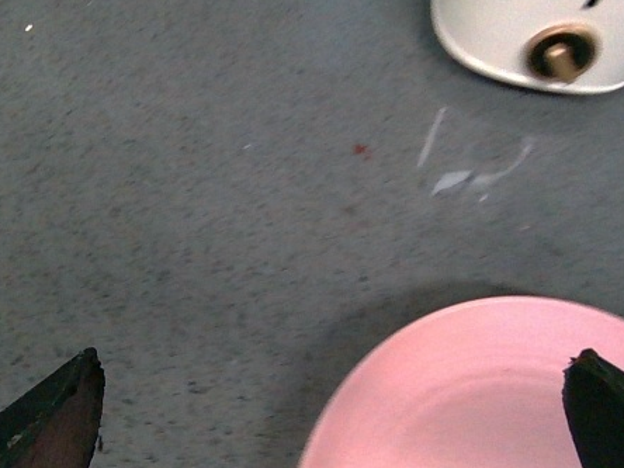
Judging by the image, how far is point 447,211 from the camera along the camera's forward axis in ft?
1.044

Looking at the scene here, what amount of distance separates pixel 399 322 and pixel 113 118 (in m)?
0.199

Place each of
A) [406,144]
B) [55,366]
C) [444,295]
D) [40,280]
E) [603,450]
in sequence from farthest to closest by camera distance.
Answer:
[406,144] → [444,295] → [40,280] → [55,366] → [603,450]

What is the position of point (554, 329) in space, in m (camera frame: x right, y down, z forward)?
(0.113, 0.045, 0.266)

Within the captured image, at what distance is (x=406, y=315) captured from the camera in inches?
11.07

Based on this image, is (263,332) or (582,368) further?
(263,332)

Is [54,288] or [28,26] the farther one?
[28,26]

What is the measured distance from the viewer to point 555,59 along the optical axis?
325 mm

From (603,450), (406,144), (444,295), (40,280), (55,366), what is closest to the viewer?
(603,450)

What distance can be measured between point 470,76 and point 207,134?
179 millimetres

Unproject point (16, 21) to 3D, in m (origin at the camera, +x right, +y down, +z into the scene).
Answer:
(-0.192, -0.138, 0.357)

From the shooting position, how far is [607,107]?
380mm

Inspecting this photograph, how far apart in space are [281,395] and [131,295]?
87 millimetres

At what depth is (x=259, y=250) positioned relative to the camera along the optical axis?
0.289 m

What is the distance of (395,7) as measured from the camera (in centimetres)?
40.7

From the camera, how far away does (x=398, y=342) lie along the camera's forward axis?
24.3 centimetres

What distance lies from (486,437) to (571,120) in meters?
0.219

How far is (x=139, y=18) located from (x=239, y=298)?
0.215 m

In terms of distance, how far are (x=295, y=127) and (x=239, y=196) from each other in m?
0.061

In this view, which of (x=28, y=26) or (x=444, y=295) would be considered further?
(x=28, y=26)

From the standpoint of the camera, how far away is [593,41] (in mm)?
320

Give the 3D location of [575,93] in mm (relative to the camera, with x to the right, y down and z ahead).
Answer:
(174, -93, 383)

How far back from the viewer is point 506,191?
1.086 feet
